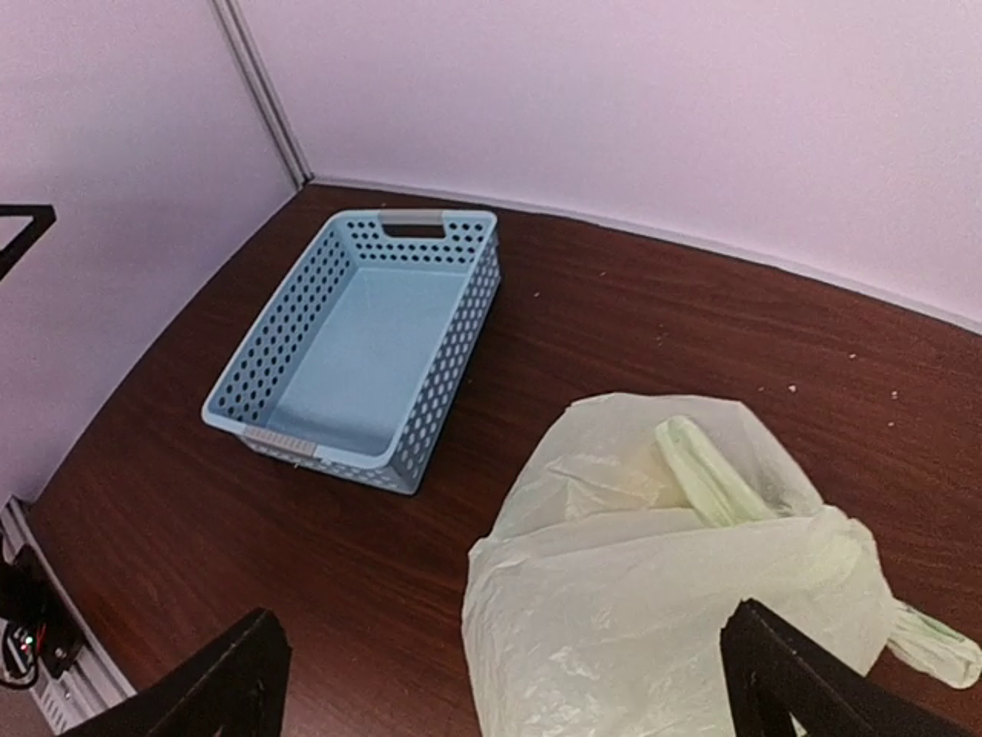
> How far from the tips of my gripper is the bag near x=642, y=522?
~197 millimetres
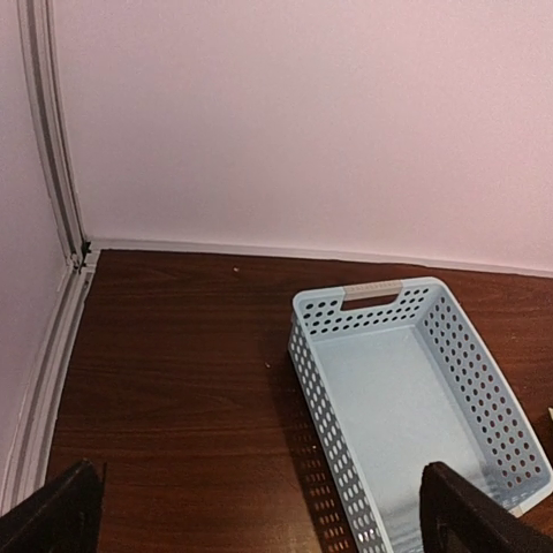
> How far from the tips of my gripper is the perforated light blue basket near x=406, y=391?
~390 millimetres
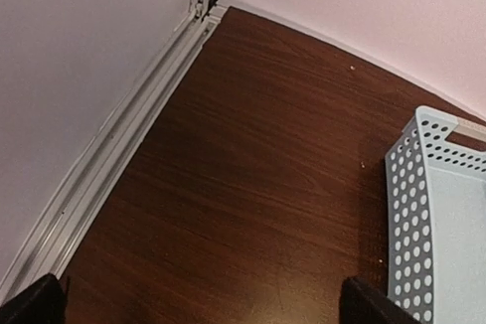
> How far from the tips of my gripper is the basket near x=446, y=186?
~394 millimetres
